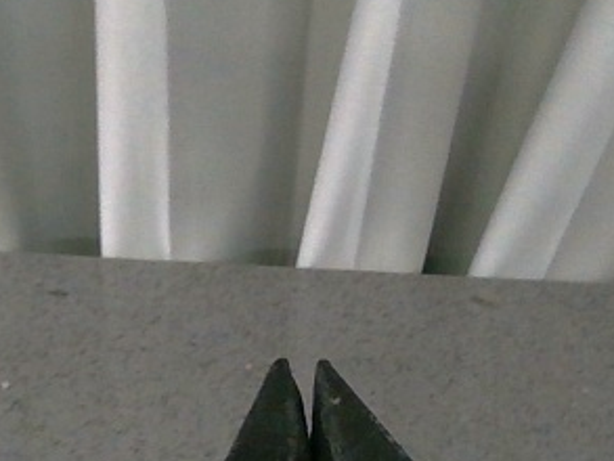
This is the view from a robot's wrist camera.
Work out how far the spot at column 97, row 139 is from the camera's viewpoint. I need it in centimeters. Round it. ~53 centimeters
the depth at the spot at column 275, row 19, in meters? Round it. ~0.49 meters
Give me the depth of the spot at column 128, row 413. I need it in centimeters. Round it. ~45 centimeters
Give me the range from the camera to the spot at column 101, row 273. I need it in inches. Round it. ~22 inches
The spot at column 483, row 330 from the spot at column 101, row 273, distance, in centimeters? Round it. ~25 centimeters
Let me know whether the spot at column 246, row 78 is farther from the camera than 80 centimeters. no
